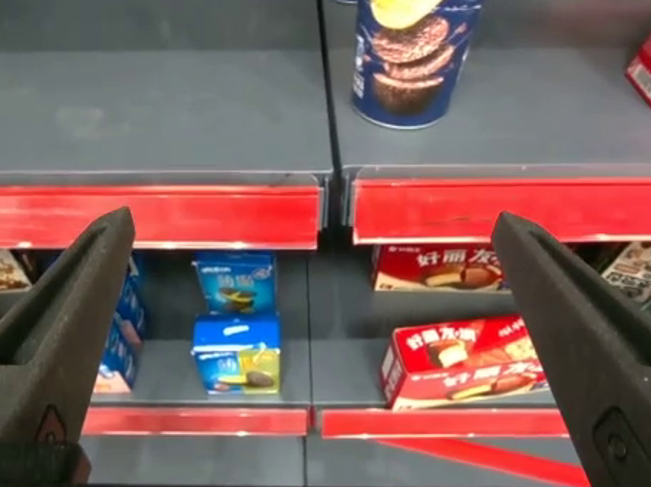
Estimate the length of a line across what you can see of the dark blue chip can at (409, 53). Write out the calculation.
Real span ≈ 6.3 cm
Edge pixels: (357, 51), (467, 56)
Span in pixels = √((467 − 357)² + (56 − 51)²) = 110 px
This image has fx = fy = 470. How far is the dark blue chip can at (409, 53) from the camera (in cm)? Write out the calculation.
Distance from the camera = focal length × real span ÷ span in pixels = 470 × 6.3 ÷ 110 = 26.9 cm
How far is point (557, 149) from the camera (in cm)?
28.2
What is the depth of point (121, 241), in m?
0.114
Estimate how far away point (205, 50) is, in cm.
36.6
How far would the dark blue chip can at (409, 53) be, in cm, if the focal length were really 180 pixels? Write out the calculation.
Distance from the camera = focal length × real span ÷ span in pixels = 180 × 6.3 ÷ 110 = 10.3 cm
